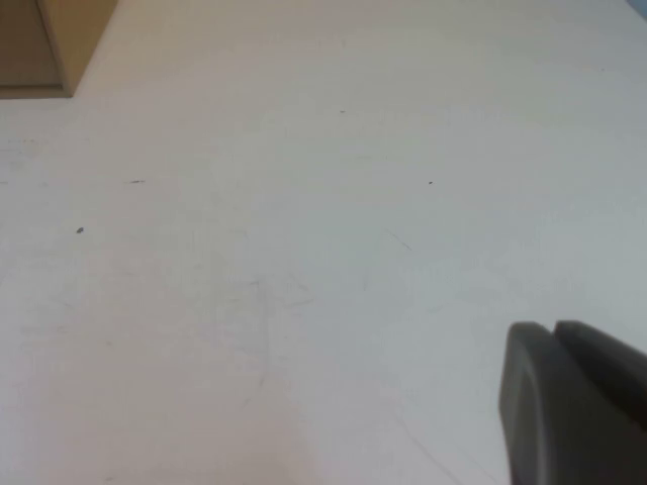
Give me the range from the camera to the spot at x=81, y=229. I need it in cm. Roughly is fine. 33 centimetres
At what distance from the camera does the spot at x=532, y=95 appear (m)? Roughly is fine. 0.42 metres
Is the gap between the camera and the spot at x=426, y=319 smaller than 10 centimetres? no
